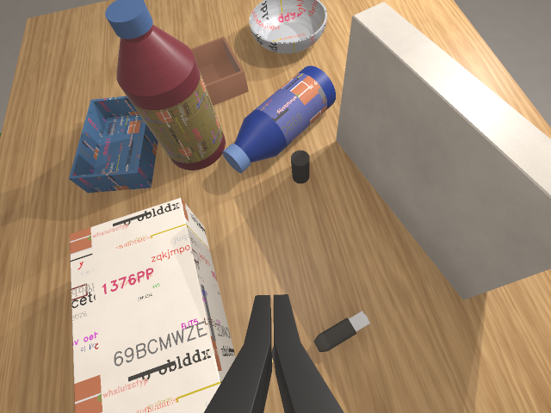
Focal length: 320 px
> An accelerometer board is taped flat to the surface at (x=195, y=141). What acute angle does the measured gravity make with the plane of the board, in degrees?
Roughly 0°
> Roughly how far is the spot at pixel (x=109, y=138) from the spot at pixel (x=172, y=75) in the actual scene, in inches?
Roughly 7.2 inches
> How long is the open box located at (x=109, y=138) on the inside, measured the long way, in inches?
Roughly 4.1 inches
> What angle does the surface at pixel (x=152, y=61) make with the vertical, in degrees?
Roughly 33°
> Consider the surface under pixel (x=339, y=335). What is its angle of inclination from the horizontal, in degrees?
Roughly 1°
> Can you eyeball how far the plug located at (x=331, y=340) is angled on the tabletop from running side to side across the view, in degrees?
Roughly 28°
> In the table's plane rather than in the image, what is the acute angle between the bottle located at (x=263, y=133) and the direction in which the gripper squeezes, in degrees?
Roughly 44°
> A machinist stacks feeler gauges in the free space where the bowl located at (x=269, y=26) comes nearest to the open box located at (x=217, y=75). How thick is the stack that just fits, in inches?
Roughly 1.4 inches
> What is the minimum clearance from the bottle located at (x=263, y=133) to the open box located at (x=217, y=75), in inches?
Roughly 2.2 inches
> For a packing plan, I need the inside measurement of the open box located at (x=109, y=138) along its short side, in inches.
Roughly 2.7 inches
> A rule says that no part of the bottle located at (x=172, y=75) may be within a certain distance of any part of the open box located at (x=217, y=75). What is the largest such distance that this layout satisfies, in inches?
Roughly 0.9 inches
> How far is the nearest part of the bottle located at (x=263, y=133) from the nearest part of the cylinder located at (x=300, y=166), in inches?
Roughly 0.8 inches
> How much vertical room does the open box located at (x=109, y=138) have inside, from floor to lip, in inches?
Roughly 1.2 inches
